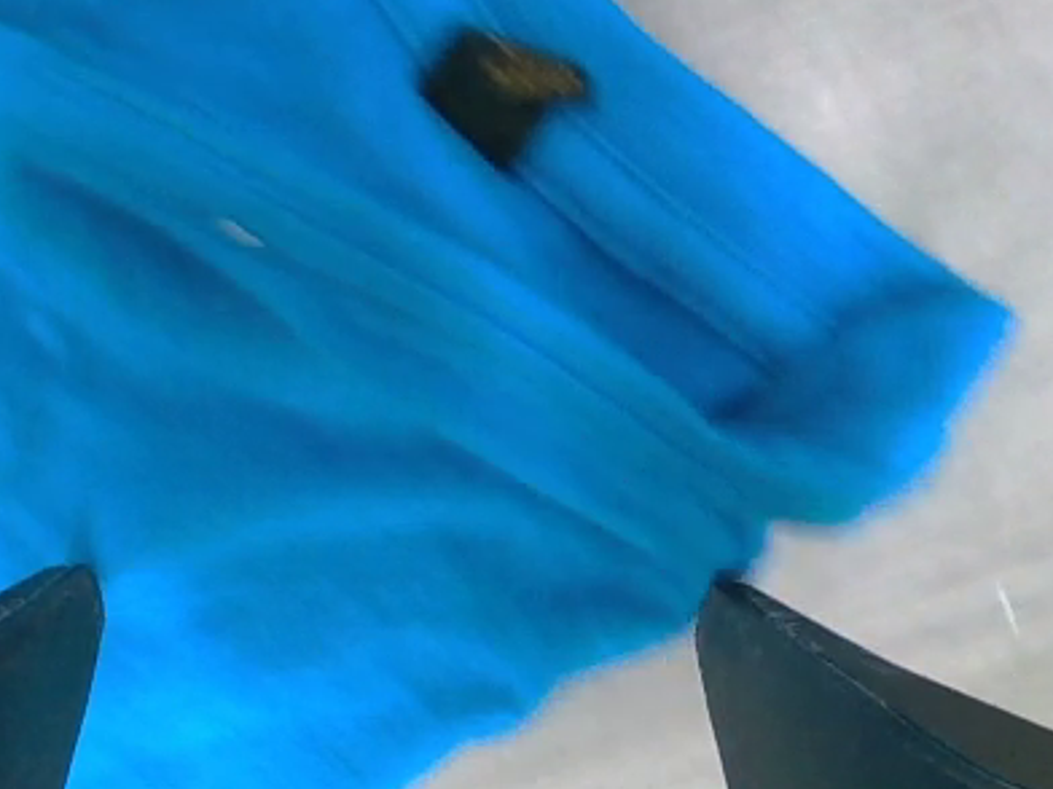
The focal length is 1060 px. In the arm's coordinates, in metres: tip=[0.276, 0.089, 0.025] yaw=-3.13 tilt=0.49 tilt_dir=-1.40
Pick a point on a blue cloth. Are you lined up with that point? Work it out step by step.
Blue cloth: at (17, 216)
Where the gripper would land: (398, 582)
Error right in the picture ≈ -0.049 m
Error up in the picture ≈ 0.054 m
Picture right, in the arm's axes = (cos(yaw), sin(yaw)) = (cos(-3.13), sin(-3.13)) = (-1.000, -0.012)
Picture up, in the arm's axes = (-sin(yaw), cos(yaw)) = (0.012, -1.000)
Move = error right × picture right + error up × picture up = -0.049 × (-1.000, -0.012) + 0.054 × (0.012, -1.000) = (0.050, -0.053) m
New position = tip + move = (0.276, 0.089) + (0.050, -0.053) = (0.326, 0.036) m
Distance to move = √(0.050² + (-0.053)²) = 0.073 m
Lined up (within 0.02 m)? 0.073 ≥ 0.02, so no
